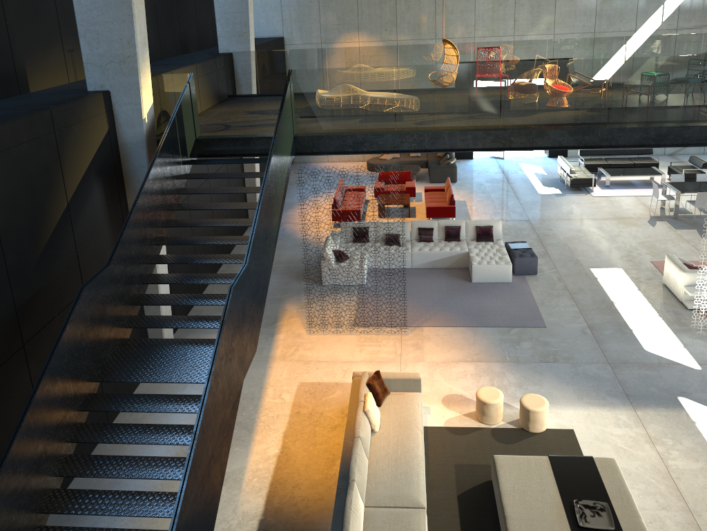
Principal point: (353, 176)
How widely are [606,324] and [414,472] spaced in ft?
18.4

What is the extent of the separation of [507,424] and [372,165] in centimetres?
1394

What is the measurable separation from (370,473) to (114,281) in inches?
157

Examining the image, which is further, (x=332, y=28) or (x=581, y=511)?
(x=332, y=28)

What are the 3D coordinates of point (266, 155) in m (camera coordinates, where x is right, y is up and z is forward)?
(-1.52, 0.36, 10.51)

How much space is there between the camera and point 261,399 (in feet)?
31.6

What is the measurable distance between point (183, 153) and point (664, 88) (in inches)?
382

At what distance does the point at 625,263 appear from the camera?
545 inches

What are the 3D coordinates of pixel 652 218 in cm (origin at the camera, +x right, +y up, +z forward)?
(811, -114, 1641)

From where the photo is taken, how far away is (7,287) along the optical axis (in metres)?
6.90

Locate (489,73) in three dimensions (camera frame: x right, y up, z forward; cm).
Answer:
(337, 255, 1499)

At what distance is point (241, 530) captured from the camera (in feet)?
23.7

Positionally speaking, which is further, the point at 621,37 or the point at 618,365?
the point at 621,37

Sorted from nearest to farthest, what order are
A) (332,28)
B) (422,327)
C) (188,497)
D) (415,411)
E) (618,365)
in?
1. (188,497)
2. (415,411)
3. (618,365)
4. (422,327)
5. (332,28)

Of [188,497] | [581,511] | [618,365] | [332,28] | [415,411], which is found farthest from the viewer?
[332,28]

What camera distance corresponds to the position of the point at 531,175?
20765 mm

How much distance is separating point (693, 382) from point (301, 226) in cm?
1030

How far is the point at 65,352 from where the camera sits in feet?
21.2

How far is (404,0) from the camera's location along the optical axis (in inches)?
858

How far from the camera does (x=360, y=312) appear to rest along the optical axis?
1215 cm

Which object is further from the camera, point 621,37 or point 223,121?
point 621,37

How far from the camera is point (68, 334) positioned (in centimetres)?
655

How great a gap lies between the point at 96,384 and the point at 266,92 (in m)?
24.7
